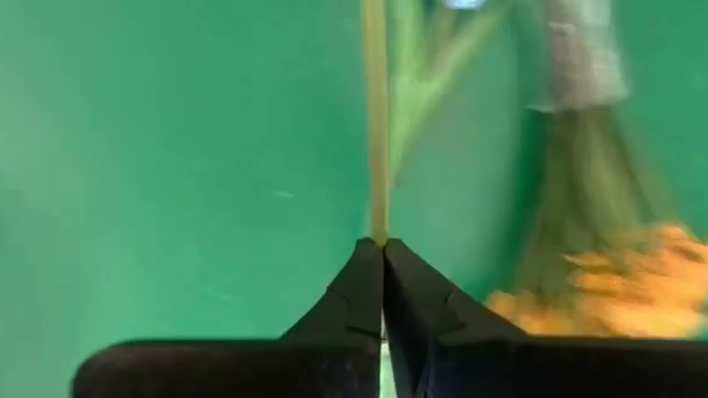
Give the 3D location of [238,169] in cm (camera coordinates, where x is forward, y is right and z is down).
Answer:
(25.0, -7.6, -2.0)

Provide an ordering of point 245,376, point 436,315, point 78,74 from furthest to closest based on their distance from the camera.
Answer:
point 78,74 → point 436,315 → point 245,376

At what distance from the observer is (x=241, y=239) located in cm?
26.0

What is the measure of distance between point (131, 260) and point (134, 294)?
25mm

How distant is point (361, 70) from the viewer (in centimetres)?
23.9

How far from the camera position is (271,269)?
0.266m

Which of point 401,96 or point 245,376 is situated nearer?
point 245,376

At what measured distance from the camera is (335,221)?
10.25 inches

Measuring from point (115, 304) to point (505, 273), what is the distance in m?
0.274

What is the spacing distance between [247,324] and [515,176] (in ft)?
0.694

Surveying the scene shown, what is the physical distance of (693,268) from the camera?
0.236 meters

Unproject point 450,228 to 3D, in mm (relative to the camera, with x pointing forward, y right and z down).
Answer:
(265, 66, 20)

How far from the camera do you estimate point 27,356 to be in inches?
10.71

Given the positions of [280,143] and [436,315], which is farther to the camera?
[280,143]

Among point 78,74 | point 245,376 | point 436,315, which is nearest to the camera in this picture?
point 245,376

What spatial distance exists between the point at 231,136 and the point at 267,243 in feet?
0.248

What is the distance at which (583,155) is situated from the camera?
0.248 m

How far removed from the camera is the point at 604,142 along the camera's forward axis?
24.8cm

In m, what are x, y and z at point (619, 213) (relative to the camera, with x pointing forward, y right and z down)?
(0.249, 0.170, 0.009)

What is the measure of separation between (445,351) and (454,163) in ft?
0.679

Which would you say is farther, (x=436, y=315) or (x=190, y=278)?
(x=190, y=278)

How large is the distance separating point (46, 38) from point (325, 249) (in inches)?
8.59

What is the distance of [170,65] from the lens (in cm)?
23.4
